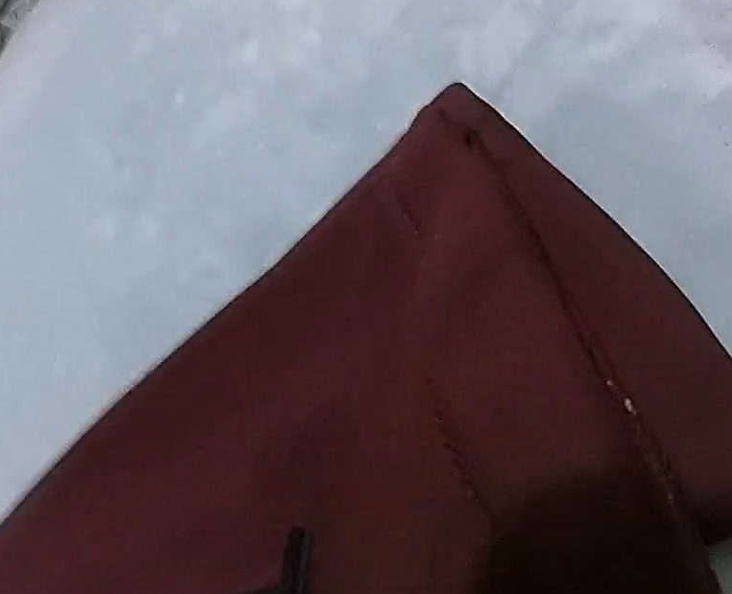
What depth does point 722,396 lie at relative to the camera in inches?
3.31

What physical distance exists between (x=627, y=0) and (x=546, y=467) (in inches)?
5.41

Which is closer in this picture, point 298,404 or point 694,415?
point 694,415

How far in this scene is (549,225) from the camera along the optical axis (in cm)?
11.9

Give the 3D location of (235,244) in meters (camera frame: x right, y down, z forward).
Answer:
(-0.046, -0.019, 0.204)

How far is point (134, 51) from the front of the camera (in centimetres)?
39.3

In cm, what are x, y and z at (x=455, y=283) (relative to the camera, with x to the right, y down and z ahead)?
(1.9, -0.3, 12.1)

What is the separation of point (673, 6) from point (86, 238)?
0.976 feet

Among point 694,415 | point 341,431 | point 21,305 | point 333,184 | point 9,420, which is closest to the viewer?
point 694,415

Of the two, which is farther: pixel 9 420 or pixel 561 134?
pixel 9 420

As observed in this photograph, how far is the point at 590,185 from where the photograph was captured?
0.421ft

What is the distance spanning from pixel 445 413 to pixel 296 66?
17.6cm

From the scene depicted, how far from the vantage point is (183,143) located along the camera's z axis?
26.5 centimetres

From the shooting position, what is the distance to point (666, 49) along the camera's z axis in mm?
130

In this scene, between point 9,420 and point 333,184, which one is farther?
point 9,420

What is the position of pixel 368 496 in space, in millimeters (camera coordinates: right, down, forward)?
(1, 39, 110)

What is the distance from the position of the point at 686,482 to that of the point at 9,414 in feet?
1.117

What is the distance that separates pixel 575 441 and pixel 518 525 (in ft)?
0.054

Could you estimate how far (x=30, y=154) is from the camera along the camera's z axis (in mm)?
499

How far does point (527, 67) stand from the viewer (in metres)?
0.154

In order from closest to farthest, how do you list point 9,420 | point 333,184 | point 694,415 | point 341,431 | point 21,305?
point 694,415 → point 341,431 → point 333,184 → point 9,420 → point 21,305

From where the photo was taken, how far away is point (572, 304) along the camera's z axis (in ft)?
0.343
